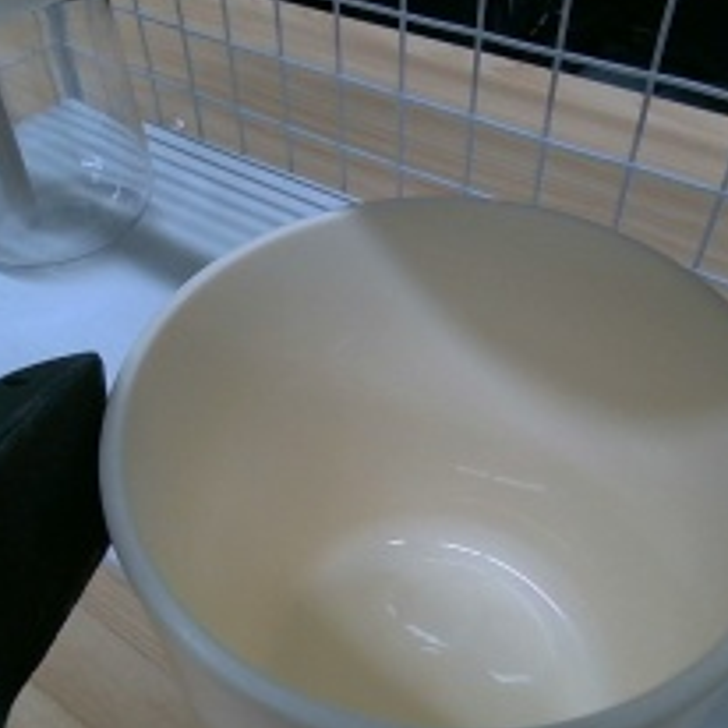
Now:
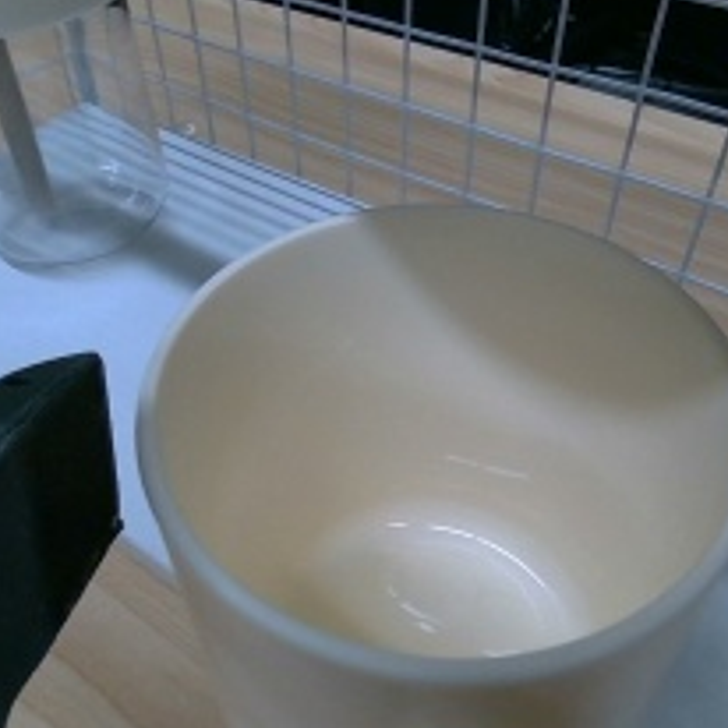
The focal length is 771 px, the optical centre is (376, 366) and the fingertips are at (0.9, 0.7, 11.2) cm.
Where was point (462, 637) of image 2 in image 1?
[468, 660]
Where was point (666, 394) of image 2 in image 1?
[699, 407]
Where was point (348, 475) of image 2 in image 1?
[346, 492]
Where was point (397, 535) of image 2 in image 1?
[397, 552]
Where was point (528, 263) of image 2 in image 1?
[542, 262]
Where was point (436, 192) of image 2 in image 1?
[434, 186]
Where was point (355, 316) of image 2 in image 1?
[351, 321]
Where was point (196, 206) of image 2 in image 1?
[183, 203]
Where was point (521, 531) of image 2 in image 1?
[535, 551]
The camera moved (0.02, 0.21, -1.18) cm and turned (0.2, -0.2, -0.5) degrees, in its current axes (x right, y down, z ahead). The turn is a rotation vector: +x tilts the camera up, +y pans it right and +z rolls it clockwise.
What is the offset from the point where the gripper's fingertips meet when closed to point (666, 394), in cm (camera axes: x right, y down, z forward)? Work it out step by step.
In image 1: (699, 407)
Lens distortion: small
Without the rotation = (699, 407) rotated by (-0.2, 0.2, 0.5) degrees = (702, 413)
Shift in x = 702 - 666 = 36 px
Pixels from centre = 702 - 376 = 326 px
Depth = (focal length * move right - pixels from centre * move ahead) / shift = (771 * 0.02 - 326 * (-1.18)) / 36 = (15.42 - (-384.68)) / 36 = 400.1 / 36 = 11.1 cm
Right of the camera = (x - centre x) * depth / focal length = (666 - 376) * 11.1 / 771 = 4.2 cm
Down from the camera = (y - centre y) * depth / focal length = (394 - 366) * 11.1 / 771 = 0.4 cm
Offset = (right, down, depth) - fingertips = (4.2, 0.4, 11.1) - (0.9, 0.7, 11.2) = (3.3, -0.3, -0.1) cm
Is that point where the fingertips would close? maybe
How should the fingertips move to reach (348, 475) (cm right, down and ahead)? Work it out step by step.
In image 1: (346, 492)
Lens distortion: small, but the parallax is too slight for a reliable depth
Estimated depth: about 15.9 cm
Right of the camera = (x - centre x) * depth / focal length = (348 - 376) * 15.9 / 771 = -0.6 cm
Down from the camera = (y - centre y) * depth / focal length = (475 - 366) * 15.9 / 771 = 2.2 cm
Offset = (right, down, depth) - fingertips = (-0.6, 2.2, 15.9) - (0.9, 0.7, 11.2) = (-1.5, 1.5, 4.7) cm
Is that point where the fingertips would close? no
